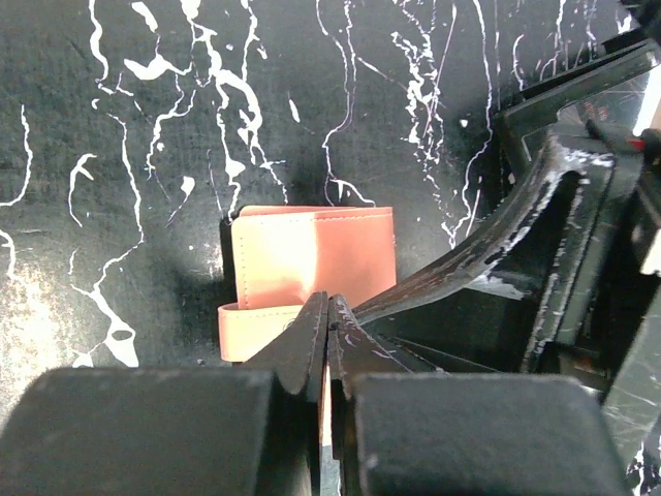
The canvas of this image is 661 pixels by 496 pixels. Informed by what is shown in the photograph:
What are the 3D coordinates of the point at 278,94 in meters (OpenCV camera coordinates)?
(-0.024, -0.071, 0.183)

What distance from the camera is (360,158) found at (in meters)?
0.202

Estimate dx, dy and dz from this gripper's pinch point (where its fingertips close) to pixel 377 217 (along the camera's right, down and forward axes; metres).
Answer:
(0.023, -0.035, 0.036)

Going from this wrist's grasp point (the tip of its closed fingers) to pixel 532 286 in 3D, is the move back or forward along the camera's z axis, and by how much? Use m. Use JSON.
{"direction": "back", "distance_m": 0.042}

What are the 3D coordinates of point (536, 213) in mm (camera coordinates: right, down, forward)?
(48, -9, 93)

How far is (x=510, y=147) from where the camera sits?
0.675 ft

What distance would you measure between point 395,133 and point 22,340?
0.607ft

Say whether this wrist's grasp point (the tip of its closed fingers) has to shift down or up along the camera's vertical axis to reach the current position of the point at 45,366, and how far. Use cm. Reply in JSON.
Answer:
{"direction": "down", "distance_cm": 2.4}

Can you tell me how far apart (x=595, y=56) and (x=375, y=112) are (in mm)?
187

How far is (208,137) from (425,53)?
0.127m

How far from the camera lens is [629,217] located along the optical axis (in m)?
0.086

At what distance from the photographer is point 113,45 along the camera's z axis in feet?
0.505

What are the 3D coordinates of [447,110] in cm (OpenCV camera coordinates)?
(6.5, -7.9, 22.4)

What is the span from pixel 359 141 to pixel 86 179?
0.398ft

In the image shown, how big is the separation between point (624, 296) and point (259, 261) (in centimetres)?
12.2

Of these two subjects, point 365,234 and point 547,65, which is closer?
point 365,234

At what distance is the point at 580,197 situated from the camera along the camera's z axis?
8.7 centimetres

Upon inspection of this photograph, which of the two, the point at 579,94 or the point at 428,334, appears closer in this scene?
the point at 428,334

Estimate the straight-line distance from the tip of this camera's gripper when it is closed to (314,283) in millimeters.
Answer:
26

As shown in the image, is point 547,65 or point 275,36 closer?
point 275,36

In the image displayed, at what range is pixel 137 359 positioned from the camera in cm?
16.2

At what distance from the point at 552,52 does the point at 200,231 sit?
9.73 inches

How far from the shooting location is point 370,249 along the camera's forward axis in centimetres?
18.4

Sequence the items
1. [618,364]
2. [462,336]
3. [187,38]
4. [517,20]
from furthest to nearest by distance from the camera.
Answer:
[517,20], [187,38], [462,336], [618,364]

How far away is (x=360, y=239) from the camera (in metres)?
0.182

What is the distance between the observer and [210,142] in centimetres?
17.1

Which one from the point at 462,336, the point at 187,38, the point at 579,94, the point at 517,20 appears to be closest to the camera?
the point at 462,336
